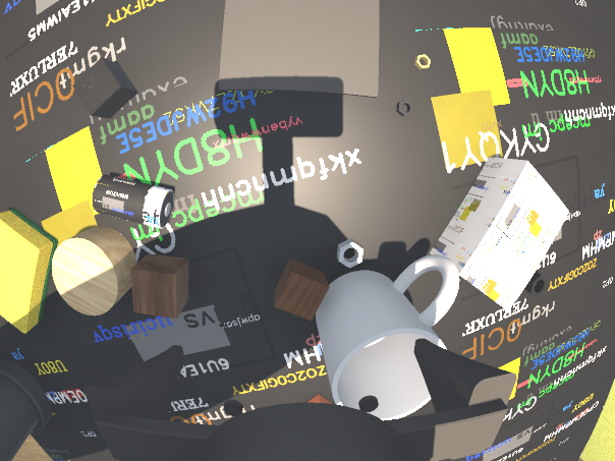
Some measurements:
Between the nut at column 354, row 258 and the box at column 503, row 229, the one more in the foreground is the box.
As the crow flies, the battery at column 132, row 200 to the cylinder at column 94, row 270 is 53 mm.
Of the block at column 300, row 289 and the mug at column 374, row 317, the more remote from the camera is the block.
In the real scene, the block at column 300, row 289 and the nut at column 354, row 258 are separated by 45 mm, point to point.
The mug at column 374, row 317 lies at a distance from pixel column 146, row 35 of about 232 mm.
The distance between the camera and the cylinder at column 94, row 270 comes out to 178 mm.
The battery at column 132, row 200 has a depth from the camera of 179 mm.
